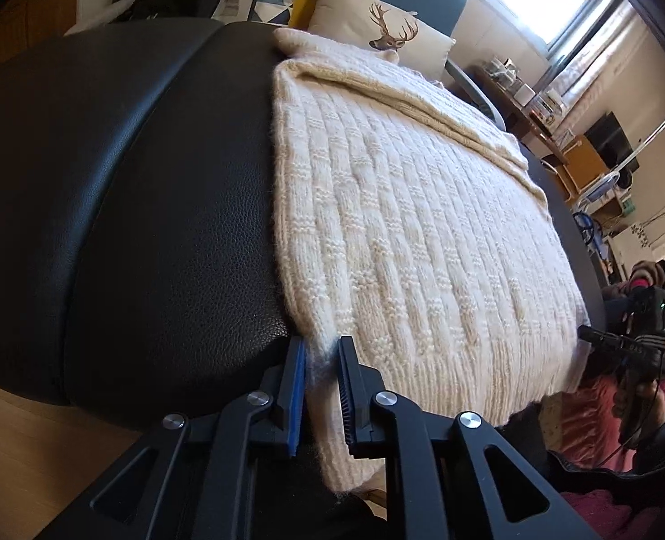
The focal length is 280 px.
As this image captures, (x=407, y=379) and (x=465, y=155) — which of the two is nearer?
(x=407, y=379)

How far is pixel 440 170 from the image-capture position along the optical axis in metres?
0.229

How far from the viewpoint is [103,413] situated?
72mm

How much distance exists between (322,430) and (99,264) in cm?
13.1

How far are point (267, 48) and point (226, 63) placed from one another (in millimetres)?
79

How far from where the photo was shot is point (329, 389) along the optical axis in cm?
11.6

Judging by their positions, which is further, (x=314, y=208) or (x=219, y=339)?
(x=314, y=208)

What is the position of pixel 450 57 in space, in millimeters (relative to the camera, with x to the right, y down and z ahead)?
(623, -1086, 1011)

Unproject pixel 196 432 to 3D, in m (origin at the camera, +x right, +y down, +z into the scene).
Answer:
(-0.039, 0.047, 0.063)

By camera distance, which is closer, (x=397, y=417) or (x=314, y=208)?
(x=397, y=417)

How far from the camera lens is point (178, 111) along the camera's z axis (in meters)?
0.156

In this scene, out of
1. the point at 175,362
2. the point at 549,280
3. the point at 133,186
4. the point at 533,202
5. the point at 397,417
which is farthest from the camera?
the point at 533,202

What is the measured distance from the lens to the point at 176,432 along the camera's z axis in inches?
2.28

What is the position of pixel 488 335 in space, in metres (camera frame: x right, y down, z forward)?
(0.109, 0.045, 0.167)

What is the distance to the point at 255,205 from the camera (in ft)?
0.483

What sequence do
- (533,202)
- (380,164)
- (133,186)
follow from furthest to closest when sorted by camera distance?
(533,202) > (380,164) > (133,186)

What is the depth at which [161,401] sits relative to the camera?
88 mm

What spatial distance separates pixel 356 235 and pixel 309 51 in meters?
0.226

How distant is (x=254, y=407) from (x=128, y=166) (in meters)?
0.152

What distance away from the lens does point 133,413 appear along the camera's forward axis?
7.8 centimetres

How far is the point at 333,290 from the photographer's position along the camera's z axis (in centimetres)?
13.7

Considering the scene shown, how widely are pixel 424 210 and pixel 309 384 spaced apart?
0.473 feet

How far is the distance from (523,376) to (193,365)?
0.752 feet
